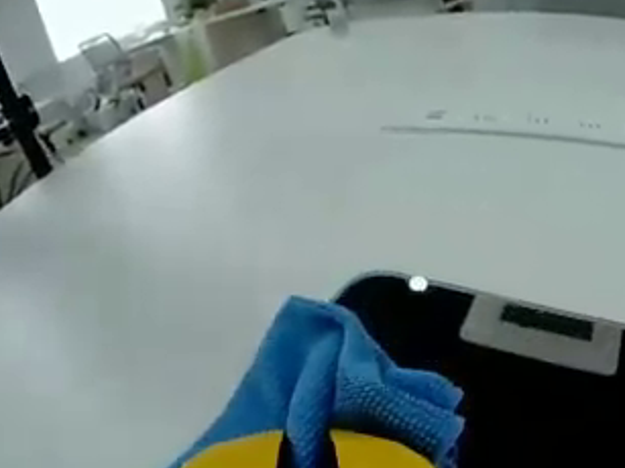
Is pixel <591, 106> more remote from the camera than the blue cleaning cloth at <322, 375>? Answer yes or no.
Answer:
Yes.
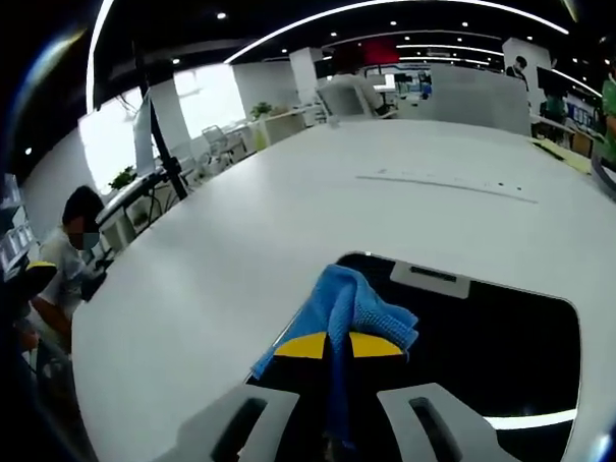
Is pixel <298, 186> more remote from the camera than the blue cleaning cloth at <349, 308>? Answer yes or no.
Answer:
Yes.
